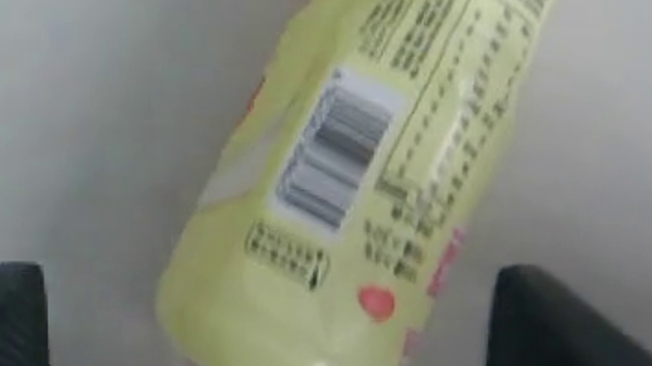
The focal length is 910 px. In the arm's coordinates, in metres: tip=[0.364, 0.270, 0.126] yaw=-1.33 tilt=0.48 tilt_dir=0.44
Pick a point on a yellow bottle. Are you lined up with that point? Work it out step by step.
Yellow bottle: at (319, 241)
Going straight down, the gripper lands at: (304, 271)
Offset right in the image: about 0.004 m
Offset up in the image: about 0.006 m
Image right, in the arm's axes = (cos(yaw), sin(yaw)) = (cos(-1.33), sin(-1.33)) = (0.238, -0.971)
Image up, in the arm's axes = (-sin(yaw), cos(yaw)) = (0.971, 0.238)
Move = offset right * image right + offset up * image up = 0.004 * (0.238, -0.971) + 0.006 * (0.971, 0.238) = (0.007, -0.002) m
Goal = tip + move = (0.364, 0.270) + (0.007, -0.002) = (0.371, 0.268) m
Distance to move = sqrt(0.007^2 + (-0.002)^2) = 0.007 m
Lined up (within 0.02 m)? 0.007 < 0.02, so yes
